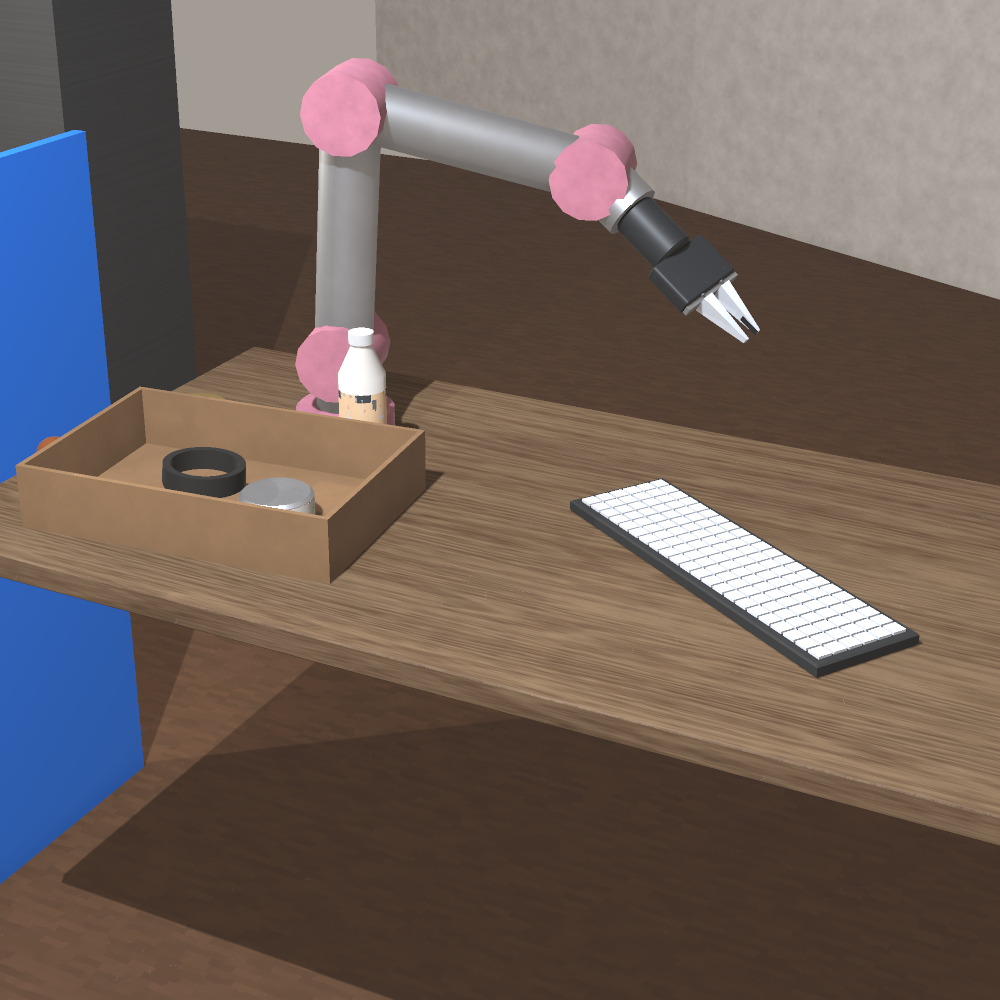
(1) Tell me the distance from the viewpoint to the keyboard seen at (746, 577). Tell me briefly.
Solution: The camera sees the keyboard seen at (746, 577) at a depth of 1.81 m.
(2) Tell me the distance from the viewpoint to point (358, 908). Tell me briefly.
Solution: The camera sees point (358, 908) at a depth of 2.61 m.
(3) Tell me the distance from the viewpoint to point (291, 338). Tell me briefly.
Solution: The camera sees point (291, 338) at a depth of 4.92 m.
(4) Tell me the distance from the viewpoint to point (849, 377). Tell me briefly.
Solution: The camera sees point (849, 377) at a depth of 4.67 m.
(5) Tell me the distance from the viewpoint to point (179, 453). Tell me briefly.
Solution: The camera sees point (179, 453) at a depth of 1.98 m.
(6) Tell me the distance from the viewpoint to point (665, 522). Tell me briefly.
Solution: The camera sees point (665, 522) at a depth of 1.93 m.
